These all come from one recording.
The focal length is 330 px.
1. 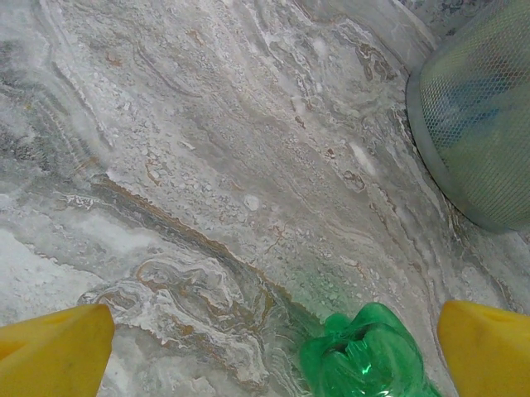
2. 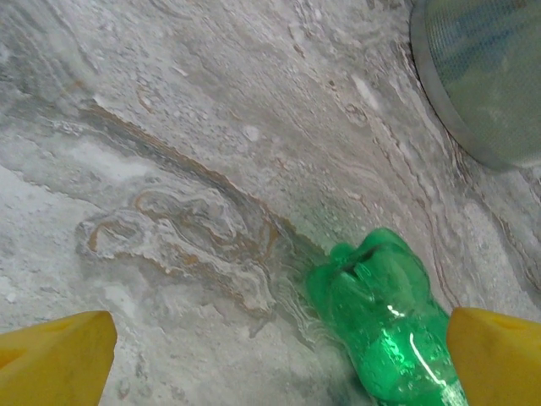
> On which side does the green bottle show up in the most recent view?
right
